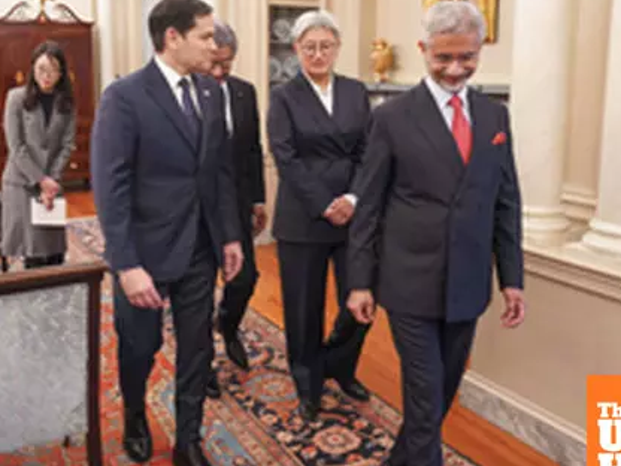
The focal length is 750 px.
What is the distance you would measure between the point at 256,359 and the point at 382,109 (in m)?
1.95

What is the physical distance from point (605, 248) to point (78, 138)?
25.6 ft

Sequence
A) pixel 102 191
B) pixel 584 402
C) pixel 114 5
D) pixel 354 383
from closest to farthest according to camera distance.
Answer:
pixel 102 191 < pixel 584 402 < pixel 354 383 < pixel 114 5

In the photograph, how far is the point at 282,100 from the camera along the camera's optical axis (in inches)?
111

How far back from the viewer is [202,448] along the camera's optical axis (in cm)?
269

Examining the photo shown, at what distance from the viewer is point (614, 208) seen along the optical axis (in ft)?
9.05

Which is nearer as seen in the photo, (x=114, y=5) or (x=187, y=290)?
(x=187, y=290)

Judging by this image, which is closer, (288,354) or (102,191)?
(102,191)

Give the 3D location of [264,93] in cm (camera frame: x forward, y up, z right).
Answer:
(633, 118, -39)

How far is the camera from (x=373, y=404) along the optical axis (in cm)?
320

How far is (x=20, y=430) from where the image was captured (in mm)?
2011

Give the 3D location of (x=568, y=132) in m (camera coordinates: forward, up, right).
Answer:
(3.41, 0.45, 1.16)

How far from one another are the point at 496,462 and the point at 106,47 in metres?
8.19

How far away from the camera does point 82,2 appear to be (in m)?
9.60

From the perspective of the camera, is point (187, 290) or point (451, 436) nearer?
point (187, 290)

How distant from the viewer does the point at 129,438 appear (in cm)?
270

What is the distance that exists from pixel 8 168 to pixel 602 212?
2789 millimetres

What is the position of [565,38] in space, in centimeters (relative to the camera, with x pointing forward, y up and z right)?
(304, 78, 102)

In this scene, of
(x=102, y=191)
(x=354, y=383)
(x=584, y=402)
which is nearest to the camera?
(x=102, y=191)

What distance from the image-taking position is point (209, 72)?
295 centimetres

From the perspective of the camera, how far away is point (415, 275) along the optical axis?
2.10 metres

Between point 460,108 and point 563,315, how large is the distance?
43.5 inches

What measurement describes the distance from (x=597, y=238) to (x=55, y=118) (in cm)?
256
